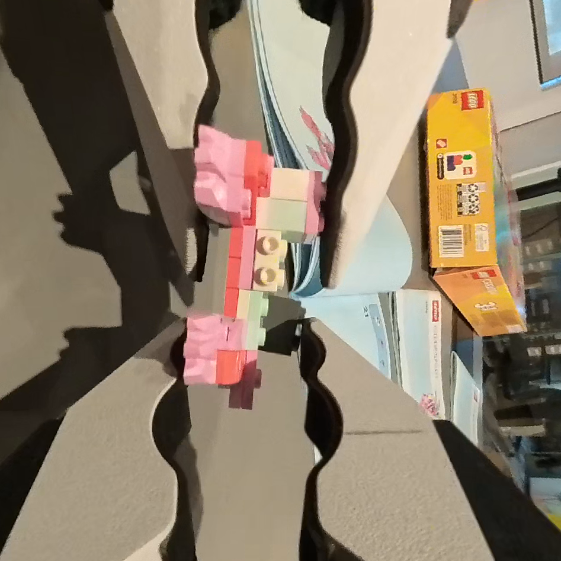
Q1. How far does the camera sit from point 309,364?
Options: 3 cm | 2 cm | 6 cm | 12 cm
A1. 12 cm

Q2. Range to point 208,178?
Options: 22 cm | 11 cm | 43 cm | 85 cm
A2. 11 cm

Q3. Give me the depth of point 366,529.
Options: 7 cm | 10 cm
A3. 7 cm

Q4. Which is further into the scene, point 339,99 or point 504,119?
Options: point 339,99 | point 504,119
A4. point 504,119

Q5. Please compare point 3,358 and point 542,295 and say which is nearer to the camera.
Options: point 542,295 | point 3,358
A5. point 3,358

